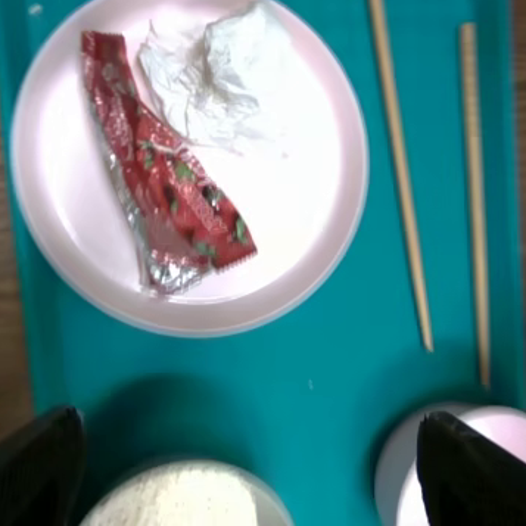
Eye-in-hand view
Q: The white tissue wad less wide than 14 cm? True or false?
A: true
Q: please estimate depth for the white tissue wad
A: 23.4 cm
